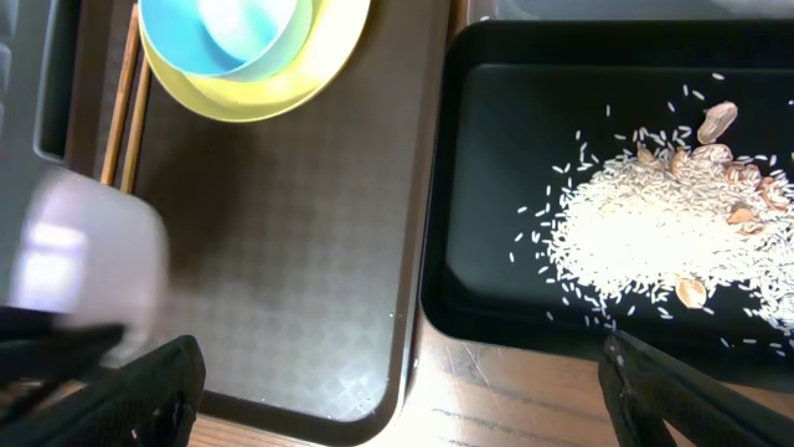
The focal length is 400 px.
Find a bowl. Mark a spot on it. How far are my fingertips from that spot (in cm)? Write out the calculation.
Where the fingertips would meet: pixel (392, 369), depth ≈ 9.5 cm
Bowl: pixel (227, 39), depth ≈ 30.4 cm
Ahead = object depth − fingertip depth = 30.4 − 9.5 = 20.9 cm
Right of the fingertips ≈ -12.6 cm
Down from the fingertips ≈ -17.4 cm
Total distance = √(ahead² + right² + down²) = √(20.9² + (-12.6)² + (-17.4)²) = 30.0 cm
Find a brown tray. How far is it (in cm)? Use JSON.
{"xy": [288, 194], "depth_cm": 30.0}
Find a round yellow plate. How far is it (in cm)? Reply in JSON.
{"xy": [232, 101], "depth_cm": 30.2}
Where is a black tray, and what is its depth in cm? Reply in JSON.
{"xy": [536, 75], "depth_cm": 26.4}
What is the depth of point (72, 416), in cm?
6.1
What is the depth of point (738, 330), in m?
0.24
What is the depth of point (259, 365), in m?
0.30
